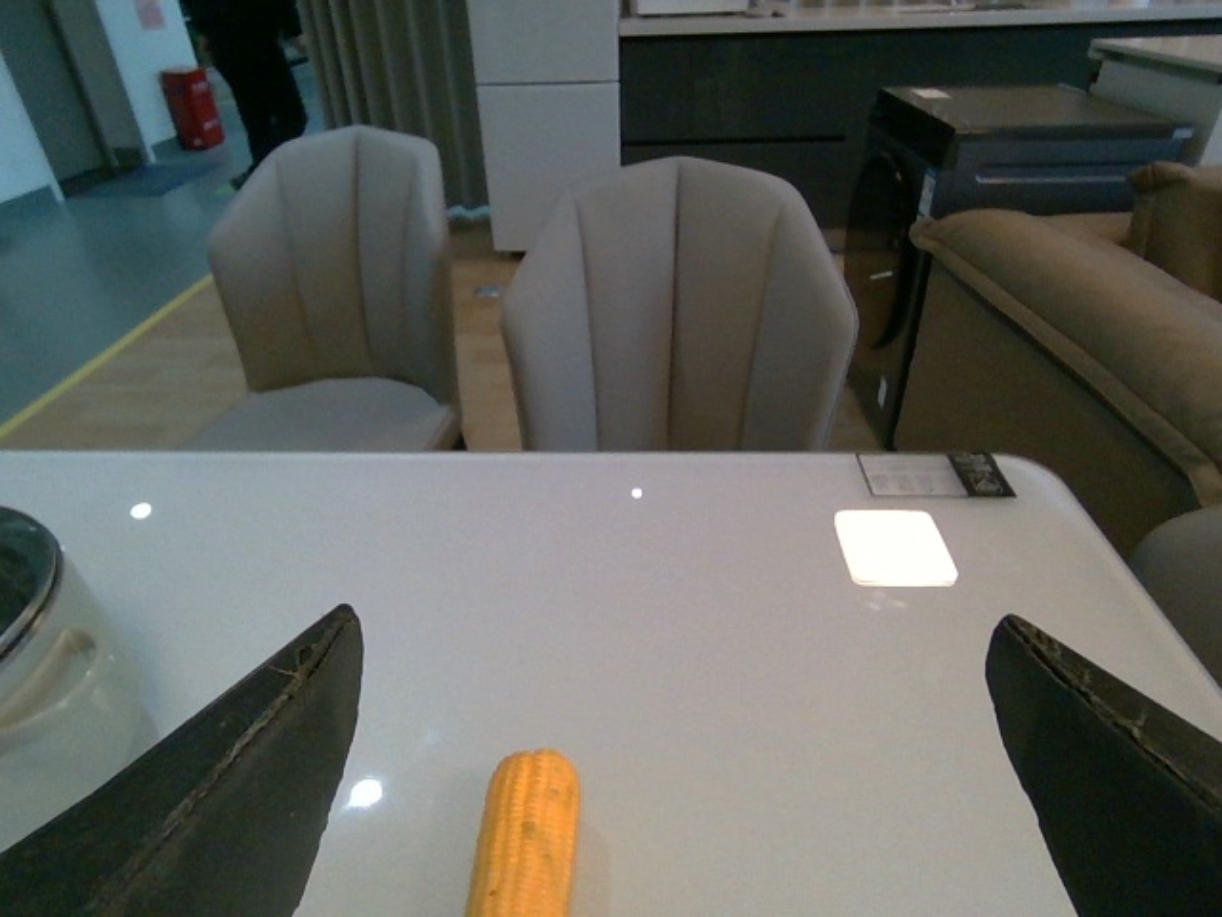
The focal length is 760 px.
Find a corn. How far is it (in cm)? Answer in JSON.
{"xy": [526, 833], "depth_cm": 37.2}
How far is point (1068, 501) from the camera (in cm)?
72.3
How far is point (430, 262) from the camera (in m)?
1.258
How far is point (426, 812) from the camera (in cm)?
43.2
